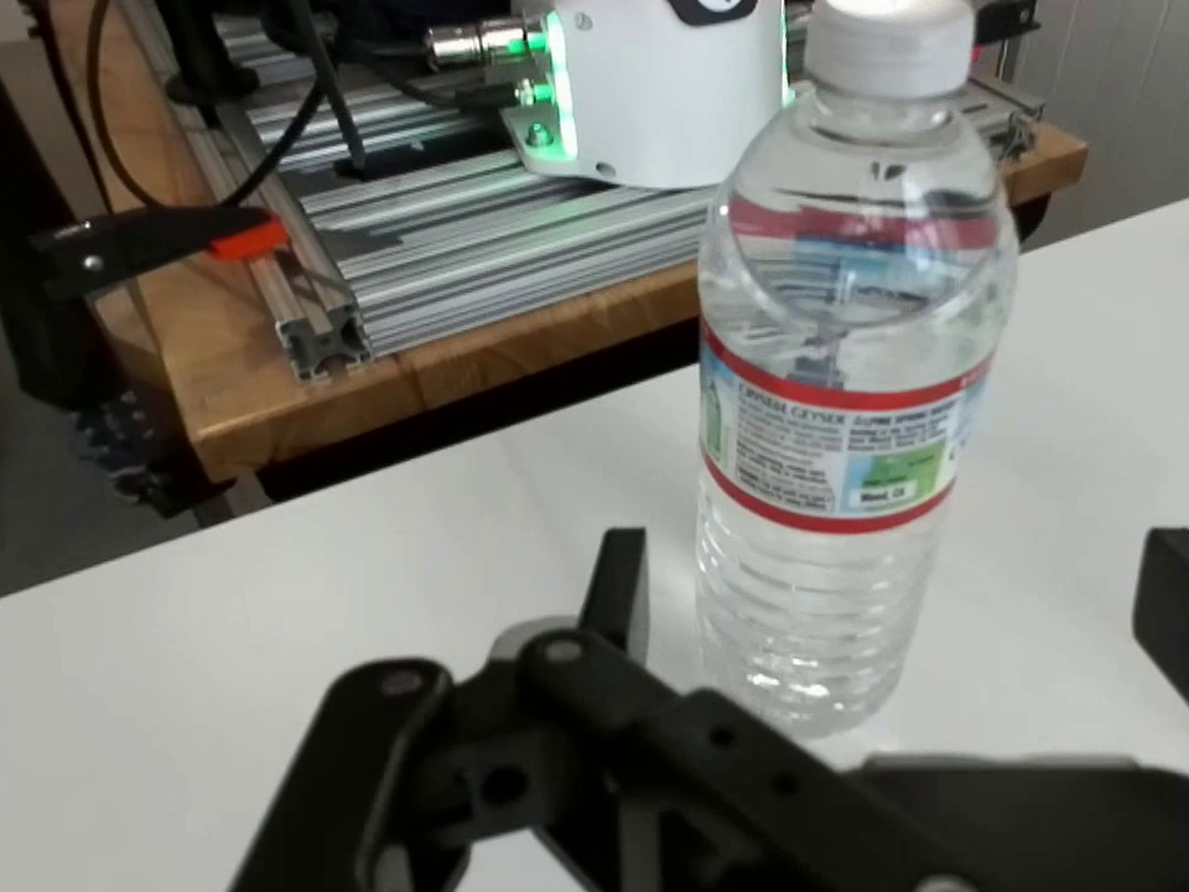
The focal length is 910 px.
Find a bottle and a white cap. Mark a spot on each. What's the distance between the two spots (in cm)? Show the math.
Bottle: at (861, 239), depth ≈ 16.8 cm
White cap: at (888, 47), depth ≈ 15.2 cm
Offset across the image ≈ 2.9 cm
Depth offset = 16.8 - 15.2 = 1.6 cm
Distance = √(offset across the image² + depth offset²) = √(2.9² + 1.6²) = 3.3 cm
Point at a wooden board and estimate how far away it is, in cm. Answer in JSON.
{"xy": [260, 416], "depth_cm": 44.0}
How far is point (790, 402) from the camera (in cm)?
18.0
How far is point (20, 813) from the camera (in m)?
0.255
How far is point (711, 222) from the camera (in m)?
0.187
